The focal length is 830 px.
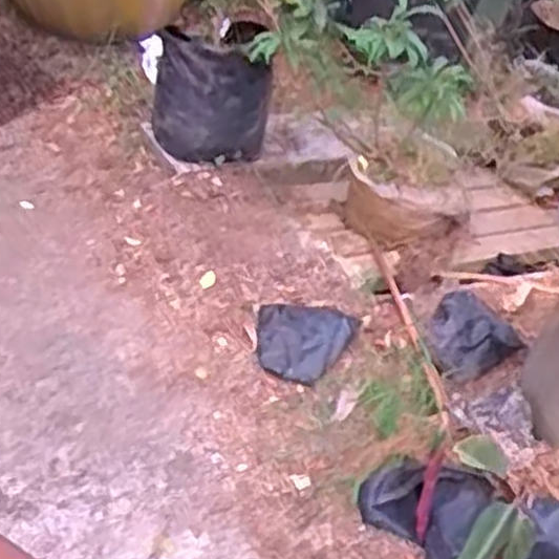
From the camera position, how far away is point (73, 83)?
6.400 ft

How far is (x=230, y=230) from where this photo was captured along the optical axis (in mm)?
1543

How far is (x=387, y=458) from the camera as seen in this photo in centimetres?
99.4

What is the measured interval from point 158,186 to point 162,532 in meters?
0.835

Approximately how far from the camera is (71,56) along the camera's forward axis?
210.1 cm

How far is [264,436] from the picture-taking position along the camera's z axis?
1.099 metres

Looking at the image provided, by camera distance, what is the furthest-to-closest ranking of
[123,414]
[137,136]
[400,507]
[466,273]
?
[137,136], [466,273], [123,414], [400,507]

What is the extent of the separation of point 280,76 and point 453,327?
107.3cm

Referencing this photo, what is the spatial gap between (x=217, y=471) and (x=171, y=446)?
0.073m

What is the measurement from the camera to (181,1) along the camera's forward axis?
91.31 inches

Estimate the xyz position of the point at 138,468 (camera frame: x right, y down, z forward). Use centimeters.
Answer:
(-17.7, 23.8, 102.5)

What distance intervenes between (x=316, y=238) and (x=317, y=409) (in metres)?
0.514

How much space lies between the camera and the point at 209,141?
5.410 ft

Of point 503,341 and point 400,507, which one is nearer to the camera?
point 400,507

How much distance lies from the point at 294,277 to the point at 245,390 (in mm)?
315

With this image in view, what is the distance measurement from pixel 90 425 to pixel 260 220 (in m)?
0.654

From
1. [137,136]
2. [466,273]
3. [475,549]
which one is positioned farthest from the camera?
[137,136]

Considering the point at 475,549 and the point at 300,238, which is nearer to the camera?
the point at 475,549

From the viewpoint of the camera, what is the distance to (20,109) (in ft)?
5.956

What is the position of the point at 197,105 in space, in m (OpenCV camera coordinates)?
(-0.155, -0.327, 1.602)

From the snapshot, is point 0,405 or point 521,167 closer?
point 0,405

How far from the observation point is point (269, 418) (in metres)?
1.132

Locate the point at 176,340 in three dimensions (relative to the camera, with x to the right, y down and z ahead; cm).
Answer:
(-15.6, 9.2, 124.8)
